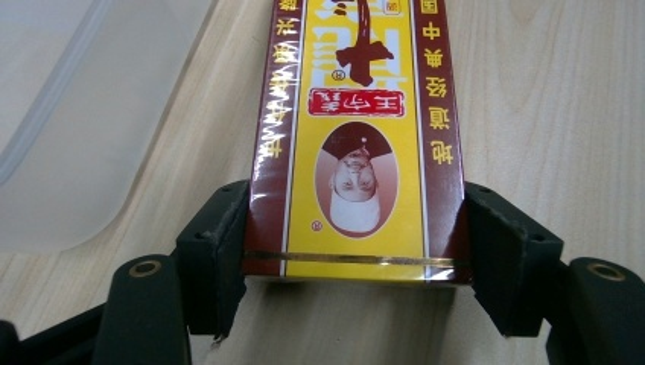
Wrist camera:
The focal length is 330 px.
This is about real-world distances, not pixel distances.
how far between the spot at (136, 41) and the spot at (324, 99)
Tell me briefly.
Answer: Approximately 5.9 cm.
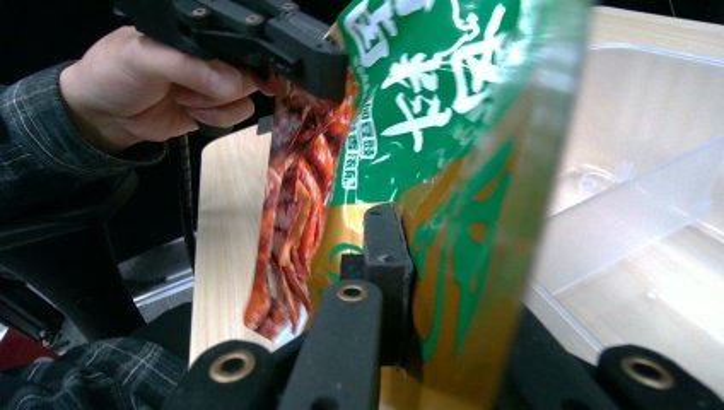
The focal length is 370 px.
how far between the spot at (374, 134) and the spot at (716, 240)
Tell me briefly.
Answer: Approximately 21.7 cm.
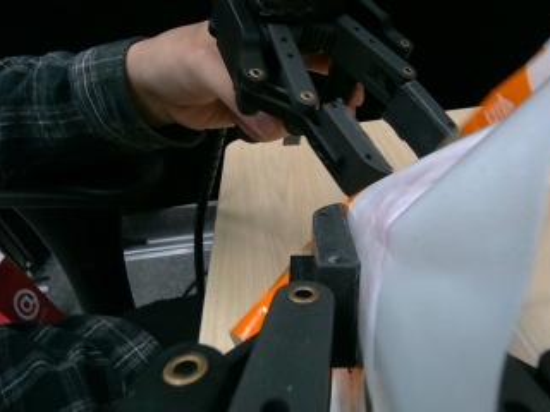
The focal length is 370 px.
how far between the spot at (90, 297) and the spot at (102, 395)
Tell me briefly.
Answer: Approximately 19.5 cm.
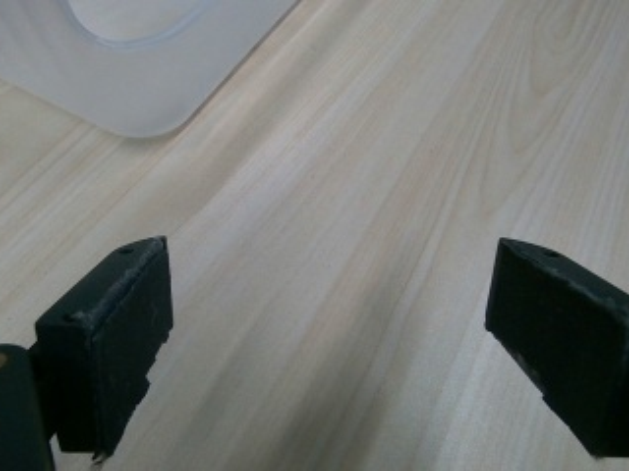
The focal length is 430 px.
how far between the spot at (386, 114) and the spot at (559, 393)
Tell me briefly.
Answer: Approximately 14.2 cm.
